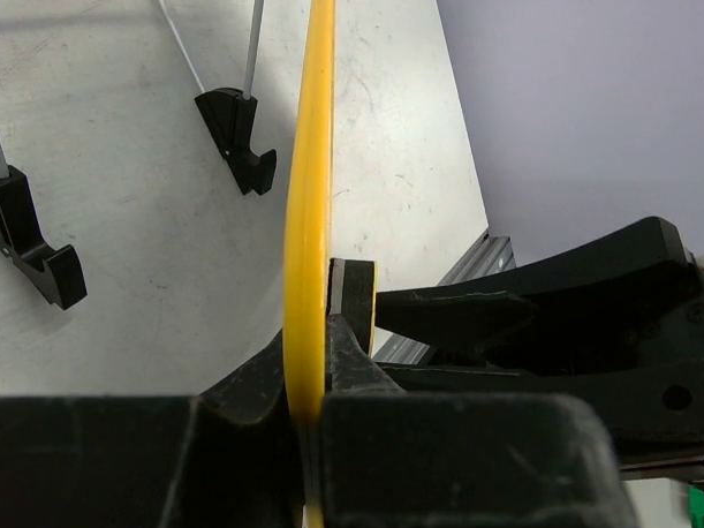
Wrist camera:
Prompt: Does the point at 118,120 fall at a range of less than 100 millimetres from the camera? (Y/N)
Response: N

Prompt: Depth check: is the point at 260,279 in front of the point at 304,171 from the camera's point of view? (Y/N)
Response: N

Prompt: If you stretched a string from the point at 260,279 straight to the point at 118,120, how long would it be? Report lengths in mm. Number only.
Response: 138

